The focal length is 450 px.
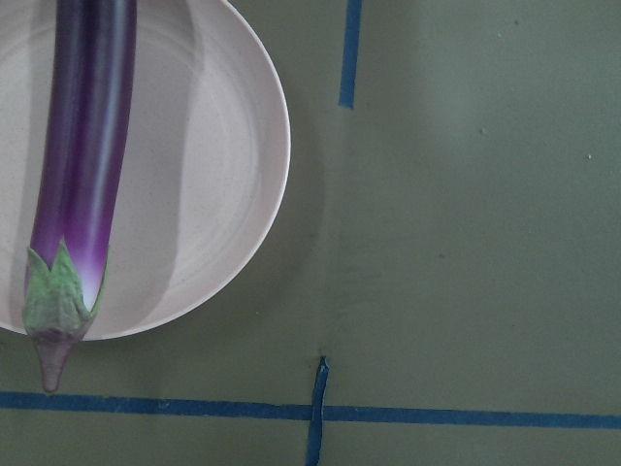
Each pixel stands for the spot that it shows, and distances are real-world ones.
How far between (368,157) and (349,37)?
8.3 cm

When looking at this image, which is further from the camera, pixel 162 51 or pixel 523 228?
pixel 523 228

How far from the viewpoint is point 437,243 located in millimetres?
311

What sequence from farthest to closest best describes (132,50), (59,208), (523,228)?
(523,228) → (132,50) → (59,208)

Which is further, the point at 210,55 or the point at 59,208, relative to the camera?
the point at 210,55

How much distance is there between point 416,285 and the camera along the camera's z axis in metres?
0.308

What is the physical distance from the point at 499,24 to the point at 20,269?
1.164ft

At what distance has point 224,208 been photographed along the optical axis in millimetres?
284

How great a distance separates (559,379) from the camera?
32.1 centimetres

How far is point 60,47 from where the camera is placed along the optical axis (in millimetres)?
236

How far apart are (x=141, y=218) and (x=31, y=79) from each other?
0.107 m

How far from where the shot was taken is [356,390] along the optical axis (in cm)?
30.0

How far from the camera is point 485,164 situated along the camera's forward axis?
318mm

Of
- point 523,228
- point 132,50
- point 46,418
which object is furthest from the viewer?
point 523,228

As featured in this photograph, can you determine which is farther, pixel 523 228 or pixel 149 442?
pixel 523 228

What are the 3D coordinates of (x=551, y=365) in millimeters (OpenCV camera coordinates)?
(171, 92, 321)

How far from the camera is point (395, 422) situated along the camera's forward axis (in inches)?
11.94

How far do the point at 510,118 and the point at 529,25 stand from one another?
7.1 centimetres

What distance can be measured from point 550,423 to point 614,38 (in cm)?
28.8

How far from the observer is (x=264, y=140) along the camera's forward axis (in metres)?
0.282

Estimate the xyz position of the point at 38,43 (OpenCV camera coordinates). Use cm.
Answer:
(-16.6, -11.7, 27.3)

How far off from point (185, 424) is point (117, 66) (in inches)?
8.48

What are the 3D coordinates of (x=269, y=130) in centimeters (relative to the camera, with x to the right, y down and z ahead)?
(-2.6, -6.5, 27.9)
